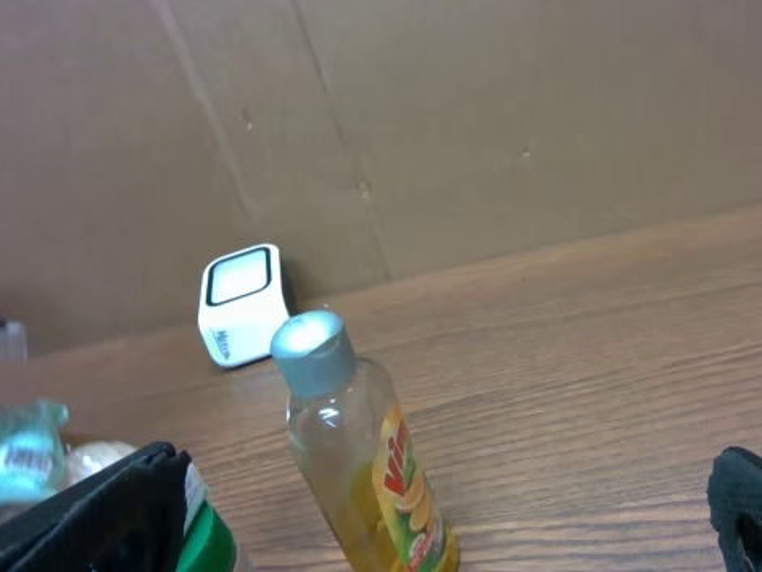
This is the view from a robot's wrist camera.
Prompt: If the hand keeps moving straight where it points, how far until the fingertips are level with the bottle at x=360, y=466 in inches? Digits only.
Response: 3.8

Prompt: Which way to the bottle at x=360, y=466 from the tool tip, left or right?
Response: left

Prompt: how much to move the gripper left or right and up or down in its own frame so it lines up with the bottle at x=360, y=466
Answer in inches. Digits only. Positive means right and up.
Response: -1.7, -3.7

